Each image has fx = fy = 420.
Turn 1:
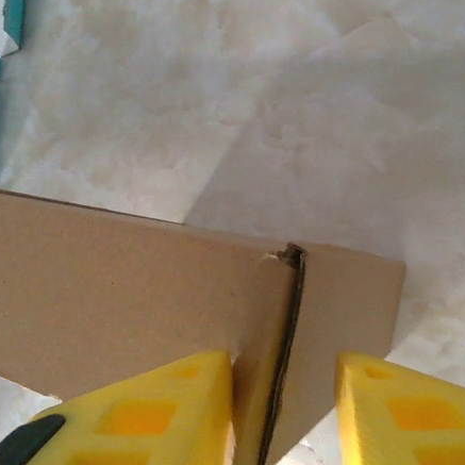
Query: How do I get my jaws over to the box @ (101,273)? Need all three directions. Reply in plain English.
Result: That's 0.052 m to the left, 0.005 m up and 0.031 m forward.
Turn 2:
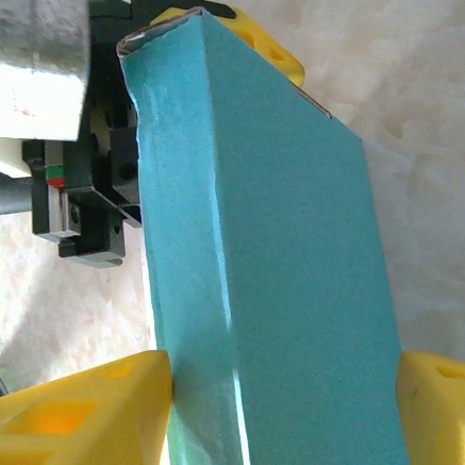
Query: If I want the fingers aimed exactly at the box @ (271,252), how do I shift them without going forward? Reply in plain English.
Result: Move 0.003 m to the left and 0.021 m up.
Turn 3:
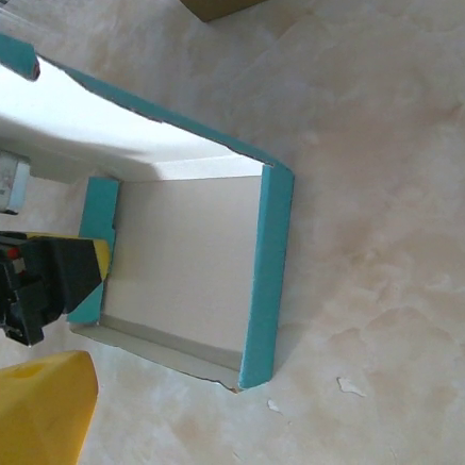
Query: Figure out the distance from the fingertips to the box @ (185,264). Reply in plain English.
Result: Estimated at 0.232 m.
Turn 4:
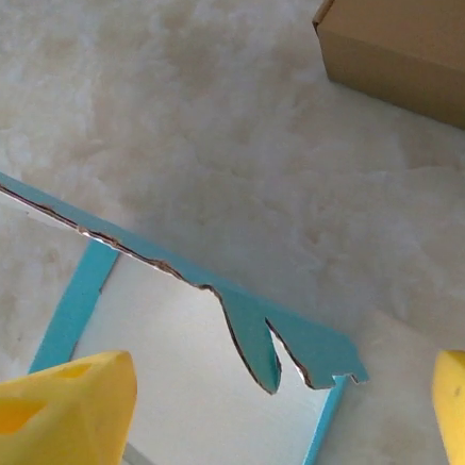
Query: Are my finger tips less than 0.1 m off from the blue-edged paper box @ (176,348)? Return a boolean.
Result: False
